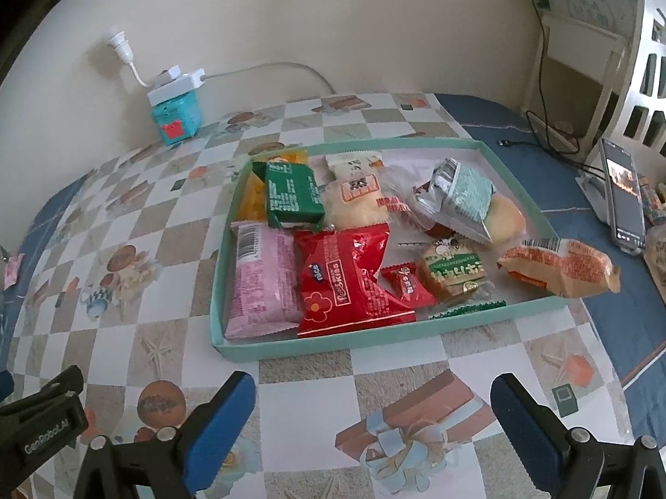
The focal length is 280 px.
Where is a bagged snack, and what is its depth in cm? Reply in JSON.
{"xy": [567, 268], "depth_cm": 17.4}
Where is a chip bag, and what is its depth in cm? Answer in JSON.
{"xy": [343, 297], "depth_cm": 17.1}
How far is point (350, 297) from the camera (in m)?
0.171
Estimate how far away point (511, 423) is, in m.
0.081
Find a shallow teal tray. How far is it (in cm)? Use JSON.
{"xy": [251, 351], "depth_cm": 17.1}
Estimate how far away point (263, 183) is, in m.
0.227
